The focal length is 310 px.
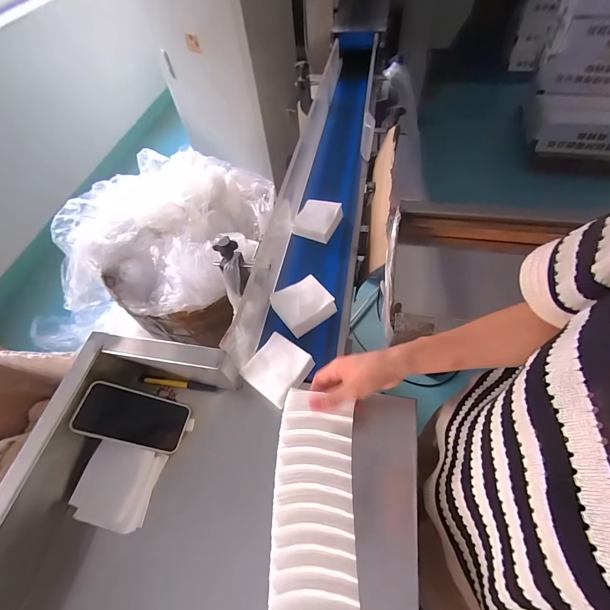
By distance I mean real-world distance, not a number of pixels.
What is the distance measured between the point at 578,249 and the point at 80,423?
2.081 feet

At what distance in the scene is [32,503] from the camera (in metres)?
0.430

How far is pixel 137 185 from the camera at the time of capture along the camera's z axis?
3.840 ft

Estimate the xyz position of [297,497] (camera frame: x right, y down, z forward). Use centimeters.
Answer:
(-0.9, 22.9, 37.1)

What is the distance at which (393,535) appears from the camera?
475 millimetres

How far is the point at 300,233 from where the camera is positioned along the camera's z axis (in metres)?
0.716

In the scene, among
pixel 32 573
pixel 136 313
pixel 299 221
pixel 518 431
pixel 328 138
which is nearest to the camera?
pixel 518 431

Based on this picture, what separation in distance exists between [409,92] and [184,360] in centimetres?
119.9

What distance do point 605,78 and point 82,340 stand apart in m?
3.340

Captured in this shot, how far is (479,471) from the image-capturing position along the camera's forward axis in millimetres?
324

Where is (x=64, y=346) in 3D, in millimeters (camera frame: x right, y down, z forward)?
(-1186, 207, 1544)

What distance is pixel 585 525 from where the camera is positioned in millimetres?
195

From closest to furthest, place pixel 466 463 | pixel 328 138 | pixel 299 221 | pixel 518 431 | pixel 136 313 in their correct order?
pixel 518 431
pixel 466 463
pixel 299 221
pixel 136 313
pixel 328 138

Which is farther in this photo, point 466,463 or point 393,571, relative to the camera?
point 393,571

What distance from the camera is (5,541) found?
405 mm

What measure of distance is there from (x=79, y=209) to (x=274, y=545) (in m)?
1.134

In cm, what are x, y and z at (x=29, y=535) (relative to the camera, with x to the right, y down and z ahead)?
(-37.0, 31.0, 42.0)

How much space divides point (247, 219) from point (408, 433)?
0.790m

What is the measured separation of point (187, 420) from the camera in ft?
1.685

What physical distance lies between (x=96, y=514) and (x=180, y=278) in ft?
1.833

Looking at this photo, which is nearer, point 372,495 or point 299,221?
point 372,495

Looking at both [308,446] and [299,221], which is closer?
[308,446]

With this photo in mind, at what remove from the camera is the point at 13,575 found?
1.303ft
